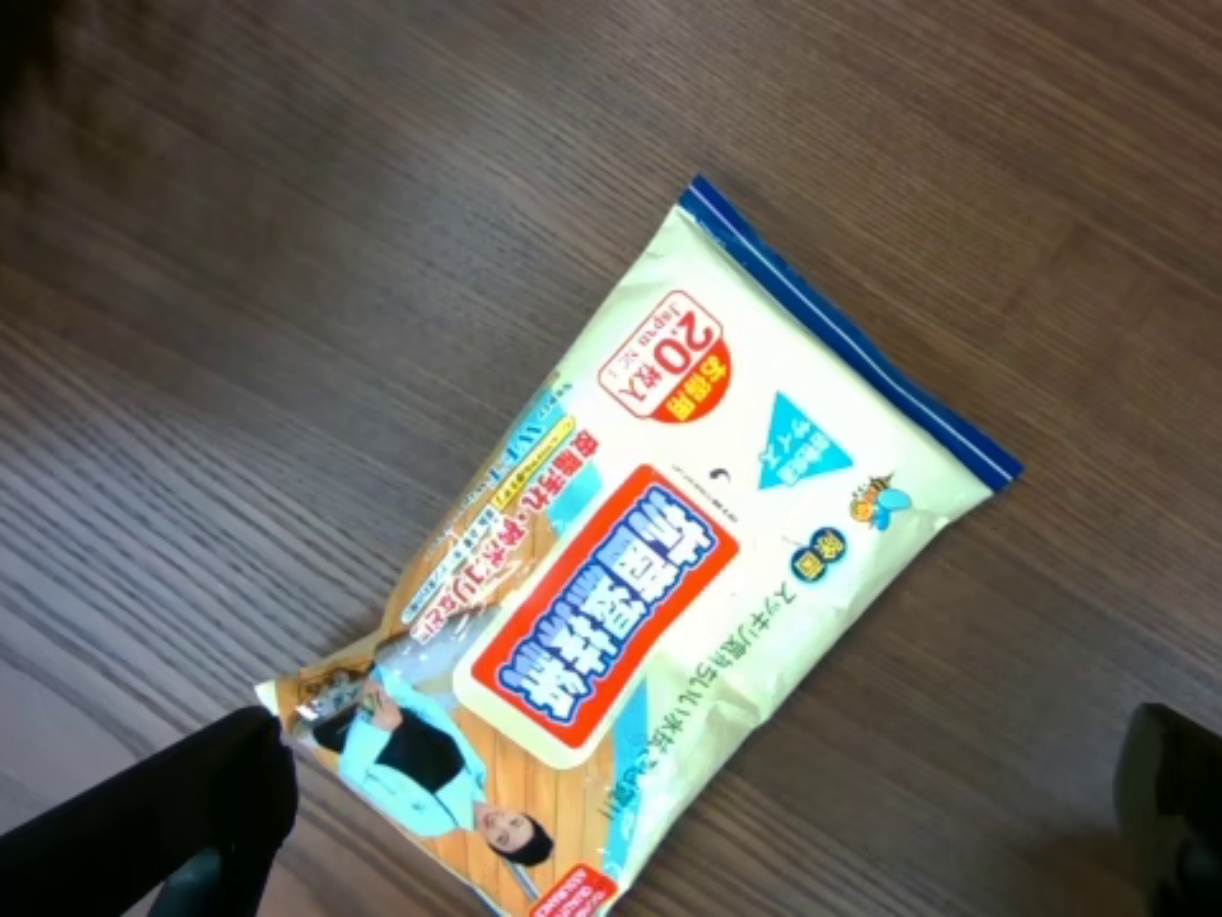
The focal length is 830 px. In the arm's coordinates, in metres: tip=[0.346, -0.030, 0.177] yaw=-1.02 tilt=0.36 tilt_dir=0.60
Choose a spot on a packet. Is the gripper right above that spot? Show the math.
Packet: pixel (724, 475)
Going straight down, the gripper lands at: (709, 518)
Gap right in the picture ≈ 0.005 m
Gap up in the picture ≈ 0.013 m
Picture right, in the arm's axes = (cos(yaw), sin(yaw)) = (cos(-1.02), sin(-1.02)) = (0.523, -0.852)
Picture up, in the arm's axes = (-sin(yaw), cos(yaw)) = (0.852, 0.523)
Move = gap right × picture right + gap up × picture up = 0.005 × (0.523, -0.852) + 0.013 × (0.852, 0.523) = (0.014, 0.003) m
New position = tip + move = (0.346, -0.030) + (0.014, 0.003) = (0.360, -0.027) m
Length of the move = √(0.014² + 0.003²) = 0.014 m
Lined up (within 0.02 m)? 0.014 < 0.02, so yes
